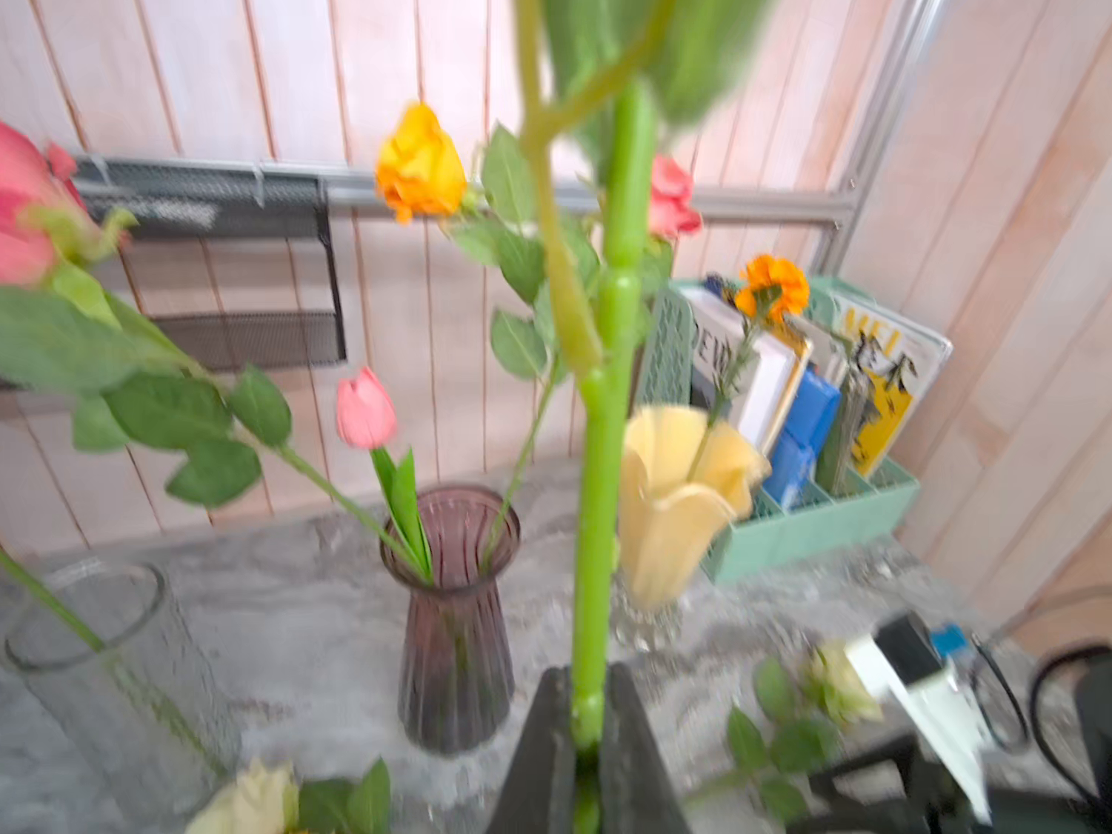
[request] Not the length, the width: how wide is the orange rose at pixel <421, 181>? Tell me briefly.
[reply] About 6 cm.
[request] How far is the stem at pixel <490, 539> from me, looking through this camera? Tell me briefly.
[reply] Estimated at 36 cm.
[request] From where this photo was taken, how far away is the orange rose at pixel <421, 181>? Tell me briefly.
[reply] About 31 cm from the camera.
